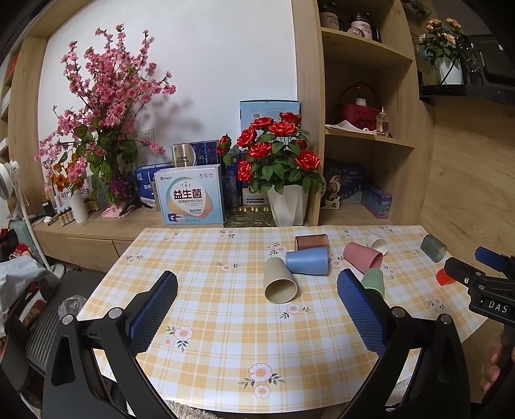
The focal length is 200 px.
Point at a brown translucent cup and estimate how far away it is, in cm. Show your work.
Location: (311, 242)
Opposite edges: (294, 243), (329, 243)
Size in pixels = 329 - 294 = 35 px
Actual size: about 9.8 cm
Depth = focal length * actual size / size in pixels = 200 * 9.8 / 35 = 56.0 cm
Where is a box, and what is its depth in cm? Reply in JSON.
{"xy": [190, 198], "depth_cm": 77.9}
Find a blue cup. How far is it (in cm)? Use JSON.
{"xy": [306, 261], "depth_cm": 47.1}
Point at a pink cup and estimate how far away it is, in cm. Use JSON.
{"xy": [362, 256], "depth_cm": 46.7}
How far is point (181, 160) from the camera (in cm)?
82.3
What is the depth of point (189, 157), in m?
0.82
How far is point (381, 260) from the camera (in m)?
0.47
